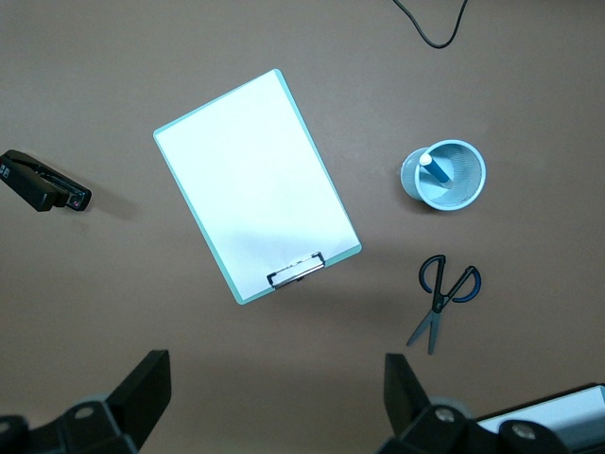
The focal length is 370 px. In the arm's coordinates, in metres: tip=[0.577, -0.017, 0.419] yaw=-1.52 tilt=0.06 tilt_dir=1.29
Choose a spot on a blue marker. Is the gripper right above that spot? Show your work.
Blue marker: at (429, 164)
Going straight down, the gripper lands at: (309, 240)
Gap right in the image ≈ 0.162 m
Gap up in the image ≈ 0.111 m
Image right, in the arm's axes = (cos(yaw), sin(yaw)) = (cos(-1.52), sin(-1.52)) = (0.051, -0.999)
Image up, in the arm's axes = (-sin(yaw), cos(yaw)) = (0.999, 0.051)
Move = gap right × image right + gap up × image up = 0.162 × (0.051, -0.999) + 0.111 × (0.999, 0.051) = (0.119, -0.156) m
Target = tip + move = (0.577, -0.017) + (0.119, -0.156) = (0.696, -0.173) m
Distance to move = √(0.119² + (-0.156)²) = 0.196 m
Lined up (within 0.02 m)? 0.196 ≥ 0.02, so no
